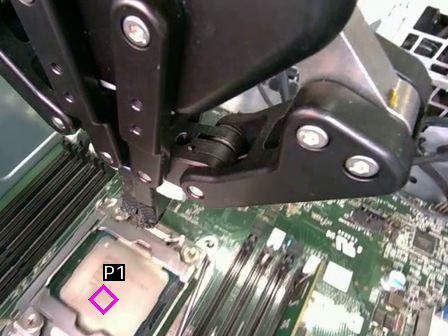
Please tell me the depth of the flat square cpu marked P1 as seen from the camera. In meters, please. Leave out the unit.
0.167

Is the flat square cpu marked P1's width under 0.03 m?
No.

